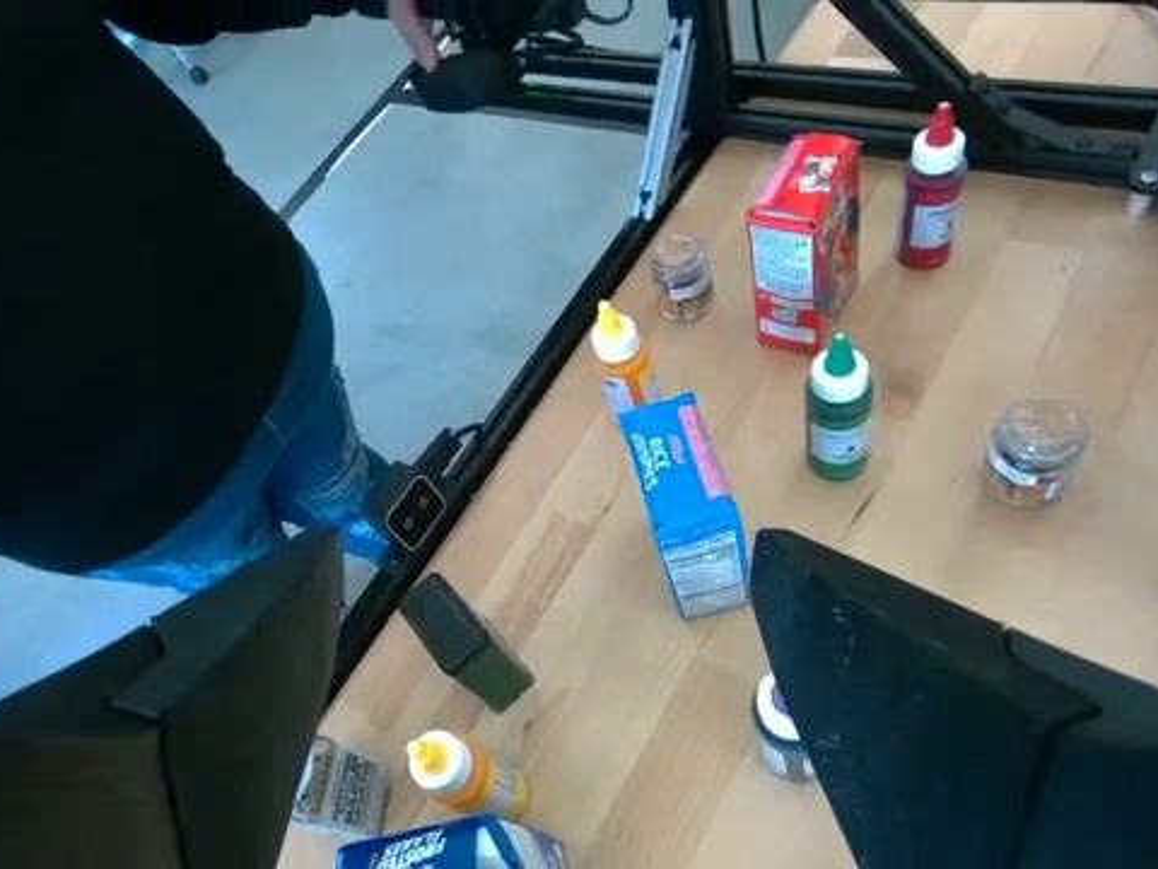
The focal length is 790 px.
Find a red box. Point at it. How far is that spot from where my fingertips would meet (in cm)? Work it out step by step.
Where the fingertips would meet: at (557, 564), depth ≈ 10.9 cm
Red box: at (799, 206), depth ≈ 44.3 cm
Forward = object depth − fingertip depth = 44.3 − 10.9 = 33.4 cm
Right of the fingertips ≈ 17.0 cm
Down from the fingertips ≈ -14.6 cm
Distance = √(forward² + right² + down²) = √(33.4² + 17.0² + (-14.6)²) = 40.2 cm
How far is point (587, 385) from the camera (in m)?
0.587
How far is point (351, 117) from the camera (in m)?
2.615
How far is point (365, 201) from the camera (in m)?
2.319
